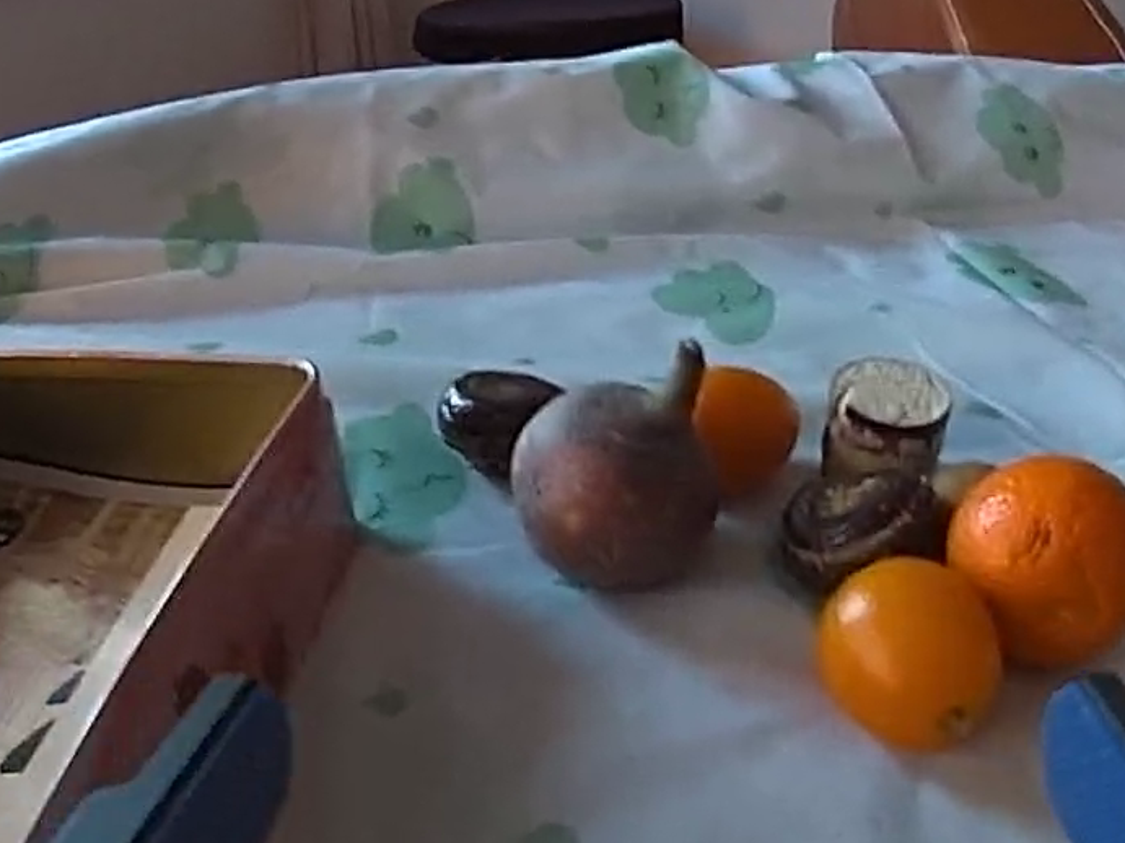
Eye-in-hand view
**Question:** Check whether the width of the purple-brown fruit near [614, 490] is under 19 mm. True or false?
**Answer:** false

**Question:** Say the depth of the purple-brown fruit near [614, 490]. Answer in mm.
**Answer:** 211 mm

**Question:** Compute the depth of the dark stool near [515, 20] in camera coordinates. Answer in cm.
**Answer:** 197.0 cm

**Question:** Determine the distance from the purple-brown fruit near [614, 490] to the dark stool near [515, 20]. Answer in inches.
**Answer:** 77.6 in

